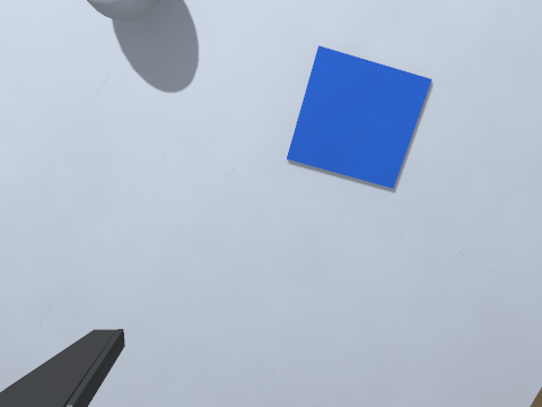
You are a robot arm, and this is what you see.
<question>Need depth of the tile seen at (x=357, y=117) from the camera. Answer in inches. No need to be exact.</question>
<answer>12 inches</answer>
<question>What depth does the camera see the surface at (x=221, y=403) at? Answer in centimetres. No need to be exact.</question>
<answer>37 centimetres</answer>
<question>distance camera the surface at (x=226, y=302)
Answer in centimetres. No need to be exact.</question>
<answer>35 centimetres</answer>
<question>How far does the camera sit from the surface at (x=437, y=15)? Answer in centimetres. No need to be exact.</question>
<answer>29 centimetres</answer>
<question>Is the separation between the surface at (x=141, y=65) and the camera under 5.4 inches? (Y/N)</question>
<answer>N</answer>
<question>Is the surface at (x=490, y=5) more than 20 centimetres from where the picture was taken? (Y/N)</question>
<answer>Y</answer>
